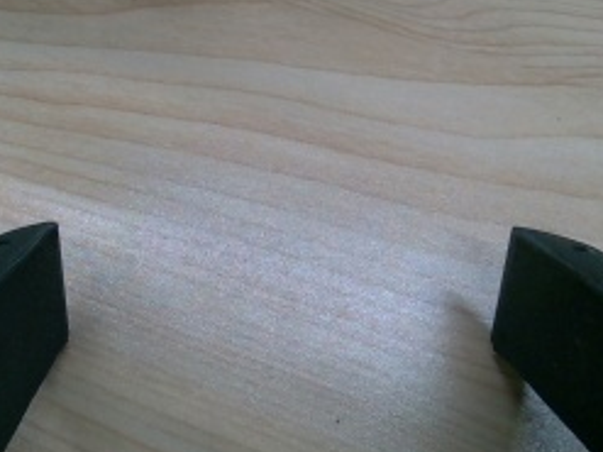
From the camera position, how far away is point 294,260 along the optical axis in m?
0.15

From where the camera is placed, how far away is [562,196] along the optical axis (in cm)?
16.7

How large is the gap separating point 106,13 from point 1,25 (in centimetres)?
4.0

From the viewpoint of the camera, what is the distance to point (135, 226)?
0.492 feet

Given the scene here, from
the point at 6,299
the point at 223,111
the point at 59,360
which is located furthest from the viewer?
the point at 223,111

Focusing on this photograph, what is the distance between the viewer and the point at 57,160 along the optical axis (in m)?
0.16

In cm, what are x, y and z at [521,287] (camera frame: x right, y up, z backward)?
(3.9, -1.1, -10.1)

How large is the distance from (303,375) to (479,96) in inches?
4.34

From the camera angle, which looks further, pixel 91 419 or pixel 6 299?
pixel 91 419

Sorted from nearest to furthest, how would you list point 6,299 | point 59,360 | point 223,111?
point 6,299
point 59,360
point 223,111

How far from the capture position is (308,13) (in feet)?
0.65

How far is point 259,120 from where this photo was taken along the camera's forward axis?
0.565 feet

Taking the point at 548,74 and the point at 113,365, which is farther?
the point at 548,74

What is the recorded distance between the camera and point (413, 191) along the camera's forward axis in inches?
6.41

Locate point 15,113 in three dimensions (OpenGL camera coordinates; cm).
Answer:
(-9.6, 3.8, -16.6)

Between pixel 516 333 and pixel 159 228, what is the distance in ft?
0.31

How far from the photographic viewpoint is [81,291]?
13.7 cm

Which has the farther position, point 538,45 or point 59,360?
point 538,45

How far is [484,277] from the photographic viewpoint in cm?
15.2

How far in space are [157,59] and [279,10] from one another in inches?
1.98

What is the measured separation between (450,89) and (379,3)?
47 millimetres

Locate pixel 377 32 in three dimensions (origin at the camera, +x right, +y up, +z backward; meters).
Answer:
(0.027, 0.070, -0.196)

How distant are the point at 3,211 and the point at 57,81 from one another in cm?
5.3
